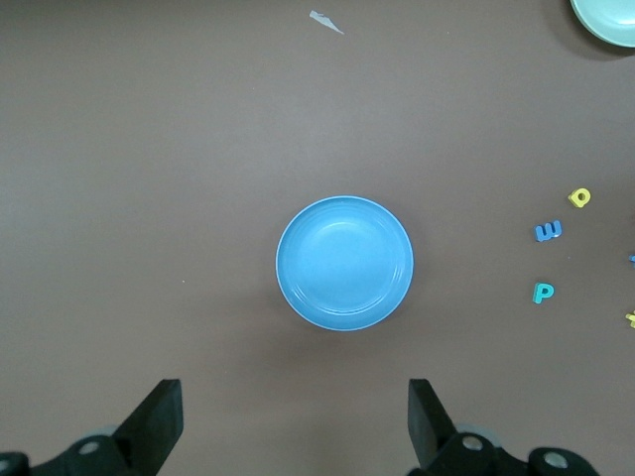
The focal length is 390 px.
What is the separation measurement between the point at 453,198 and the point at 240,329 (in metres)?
0.376

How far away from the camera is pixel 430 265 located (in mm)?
575

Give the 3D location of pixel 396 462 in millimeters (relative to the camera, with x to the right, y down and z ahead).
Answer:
(122, 355, 614)

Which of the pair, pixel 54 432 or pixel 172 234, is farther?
pixel 54 432

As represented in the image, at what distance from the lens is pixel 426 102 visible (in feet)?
1.795

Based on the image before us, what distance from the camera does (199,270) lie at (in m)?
0.580

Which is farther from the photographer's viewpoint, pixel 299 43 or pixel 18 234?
pixel 18 234

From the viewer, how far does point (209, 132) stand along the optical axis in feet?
1.820

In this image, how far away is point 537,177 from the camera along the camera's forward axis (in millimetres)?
558

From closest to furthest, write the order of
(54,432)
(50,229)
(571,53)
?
(571,53)
(50,229)
(54,432)

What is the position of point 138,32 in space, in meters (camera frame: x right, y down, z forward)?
(-0.258, -0.297, 0.539)

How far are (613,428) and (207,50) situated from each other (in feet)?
2.774

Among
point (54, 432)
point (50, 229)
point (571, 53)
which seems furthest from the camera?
point (54, 432)

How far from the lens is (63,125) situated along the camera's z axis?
0.555 metres

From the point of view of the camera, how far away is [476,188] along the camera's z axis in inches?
22.10

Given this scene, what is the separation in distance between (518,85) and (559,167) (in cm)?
13.2

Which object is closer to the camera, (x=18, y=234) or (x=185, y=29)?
(x=185, y=29)

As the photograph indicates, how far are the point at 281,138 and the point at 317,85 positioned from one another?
0.297 ft

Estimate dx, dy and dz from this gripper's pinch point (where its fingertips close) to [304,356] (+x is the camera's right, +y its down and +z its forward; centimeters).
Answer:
(-1.5, 11.4, 43.0)

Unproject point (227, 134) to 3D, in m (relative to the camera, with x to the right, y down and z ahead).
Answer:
(-0.134, -0.156, 0.555)

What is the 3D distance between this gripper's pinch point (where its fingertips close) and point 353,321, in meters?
0.412

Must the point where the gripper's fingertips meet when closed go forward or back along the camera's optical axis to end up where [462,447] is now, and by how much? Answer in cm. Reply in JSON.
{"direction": "back", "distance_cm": 6.2}

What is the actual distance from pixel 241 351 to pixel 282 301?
0.102 m

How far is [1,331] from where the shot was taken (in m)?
0.594

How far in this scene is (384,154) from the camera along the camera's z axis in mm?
556

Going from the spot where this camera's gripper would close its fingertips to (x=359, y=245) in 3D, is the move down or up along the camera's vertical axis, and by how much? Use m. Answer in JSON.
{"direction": "up", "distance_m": 0.058}

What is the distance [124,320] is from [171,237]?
15.2cm
